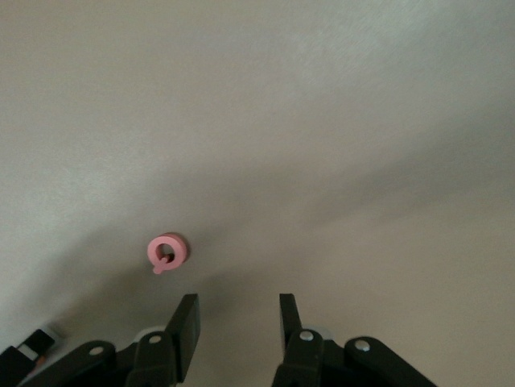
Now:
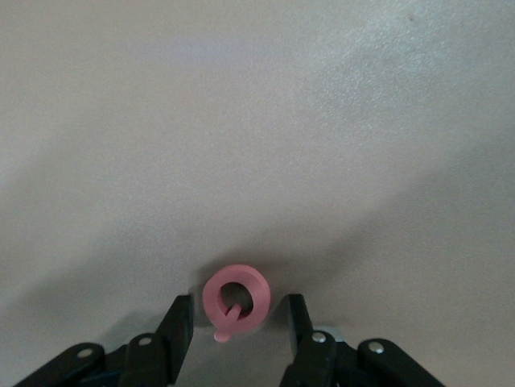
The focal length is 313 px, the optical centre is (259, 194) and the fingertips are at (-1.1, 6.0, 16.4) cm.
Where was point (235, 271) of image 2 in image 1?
[164, 237]
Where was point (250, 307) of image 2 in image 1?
[174, 256]
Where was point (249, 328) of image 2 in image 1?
[172, 267]
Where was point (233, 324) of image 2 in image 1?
[164, 265]
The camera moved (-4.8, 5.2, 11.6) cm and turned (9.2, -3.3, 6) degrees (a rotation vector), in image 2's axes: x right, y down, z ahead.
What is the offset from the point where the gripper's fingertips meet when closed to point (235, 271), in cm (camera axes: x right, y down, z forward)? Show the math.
Match in image 1: (164, 237)
Lens distortion: small
With the camera's turn undone = (164, 237) rotated by (-9.2, 3.3, -6) degrees = (188, 298)
Shift in x = 188 - 235 = -47 px
Pixels from centre = 188 - 259 = -71 px
Depth = (focal length × move right - pixels from centre × move ahead) / shift = (313 × (-4.8) - (-71) × 11.6) / (-47) = (-1502.4 - (-823.6)) / (-47) = -678.8 / (-47) = 14.4 cm
Right of the camera = (x - centre x) × depth / focal length = (235 - 259) × 14.4 / 313 = -1.1 cm
Down from the camera = (y - centre y) × depth / focal length = (271 - 194) × 14.4 / 313 = 3.5 cm
Offset = (right, down, depth) - fingertips = (-1.1, 3.5, 14.4) - (-1.1, 6.0, 16.4) = (0.0, -2.5, -2.0) cm
Would closing now pinch that exact spot? no
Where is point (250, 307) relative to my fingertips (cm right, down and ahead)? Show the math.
Match in image 1: (174, 256)
Lens distortion: small
With the camera's turn undone = (174, 256) rotated by (-9.2, 3.3, -6) degrees = (199, 317)
Shift in x = 199 - 250 = -51 px
Pixels from centre = 199 - 259 = -60 px
Depth = (focal length × move right - pixels from centre × move ahead) / shift = (313 × (-4.8) - (-60) × 11.6) / (-51) = (-1502.4 - (-696)) / (-51) = -806.4 / (-51) = 15.8 cm
Right of the camera = (x - centre x) × depth / focal length = (250 - 259) × 15.8 / 313 = -0.5 cm
Down from the camera = (y - centre y) × depth / focal length = (307 - 194) × 15.8 / 313 = 5.7 cm
Offset = (right, down, depth) - fingertips = (-0.5, 5.7, 15.8) - (-1.1, 6.0, 16.4) = (0.6, -0.3, -0.6) cm
Would closing now pinch that exact spot? yes
